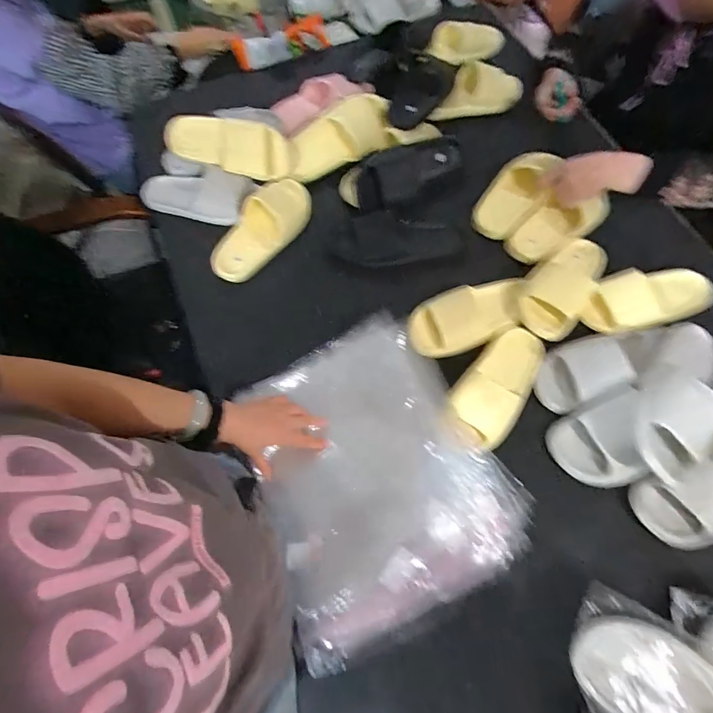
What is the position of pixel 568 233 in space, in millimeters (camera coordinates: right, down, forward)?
(408, -235, 801)

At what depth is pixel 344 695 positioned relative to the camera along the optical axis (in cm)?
58.6

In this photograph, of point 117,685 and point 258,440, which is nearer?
point 117,685

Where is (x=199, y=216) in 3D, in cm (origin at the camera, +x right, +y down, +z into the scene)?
(-32.7, -29.1, 86.7)

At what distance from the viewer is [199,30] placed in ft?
3.482

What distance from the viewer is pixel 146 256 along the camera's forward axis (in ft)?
5.444

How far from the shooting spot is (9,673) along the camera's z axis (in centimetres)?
18.2

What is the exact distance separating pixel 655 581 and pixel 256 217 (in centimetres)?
88.2

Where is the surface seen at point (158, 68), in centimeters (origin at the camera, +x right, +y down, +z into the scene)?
(-48.9, -71.0, 102.9)

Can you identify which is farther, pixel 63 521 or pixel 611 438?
pixel 611 438

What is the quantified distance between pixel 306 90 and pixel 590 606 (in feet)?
3.593

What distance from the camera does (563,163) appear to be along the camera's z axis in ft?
2.545

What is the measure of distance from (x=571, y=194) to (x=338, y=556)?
74.6 cm

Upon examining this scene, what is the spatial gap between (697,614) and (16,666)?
28.51 inches

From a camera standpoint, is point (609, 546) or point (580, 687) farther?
point (609, 546)

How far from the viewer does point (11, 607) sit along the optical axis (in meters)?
0.194

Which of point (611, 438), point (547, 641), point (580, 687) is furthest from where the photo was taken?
point (611, 438)

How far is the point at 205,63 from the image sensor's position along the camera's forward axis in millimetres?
1201

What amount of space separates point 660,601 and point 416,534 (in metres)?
0.334

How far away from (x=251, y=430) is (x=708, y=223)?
1.262 metres

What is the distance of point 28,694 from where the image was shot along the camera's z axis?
183 millimetres

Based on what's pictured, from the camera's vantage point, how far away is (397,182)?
849 millimetres

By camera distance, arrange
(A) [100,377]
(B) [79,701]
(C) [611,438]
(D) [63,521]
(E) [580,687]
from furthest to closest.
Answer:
(C) [611,438] → (E) [580,687] → (A) [100,377] → (D) [63,521] → (B) [79,701]
